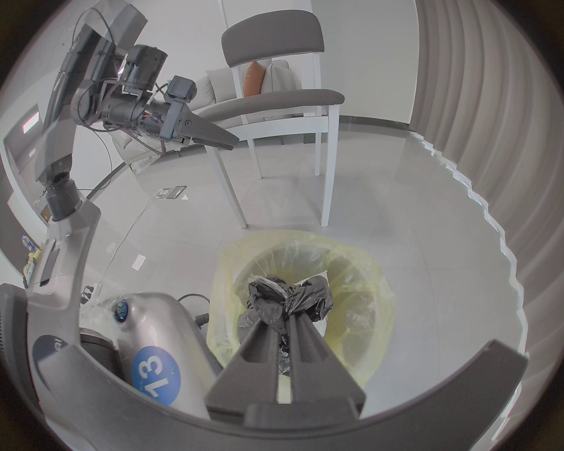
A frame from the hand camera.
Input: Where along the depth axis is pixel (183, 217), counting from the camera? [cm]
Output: 75.4 cm
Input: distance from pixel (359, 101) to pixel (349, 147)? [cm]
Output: 84.4 cm
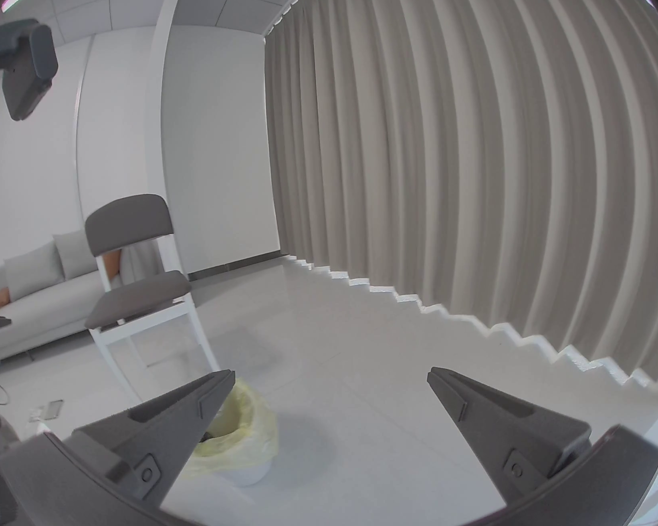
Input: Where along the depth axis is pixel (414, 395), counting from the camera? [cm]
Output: 57.0 cm
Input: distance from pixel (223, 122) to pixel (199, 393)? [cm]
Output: 258.7 cm
